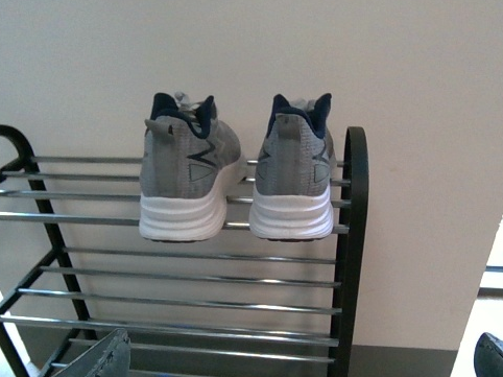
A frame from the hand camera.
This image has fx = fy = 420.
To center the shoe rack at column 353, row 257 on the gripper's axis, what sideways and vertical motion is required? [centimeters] It's 8.1 centimeters to the right and 15.8 centimeters down in the gripper's frame.
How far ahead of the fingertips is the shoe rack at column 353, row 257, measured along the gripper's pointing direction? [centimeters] About 30.4 centimeters along the axis.
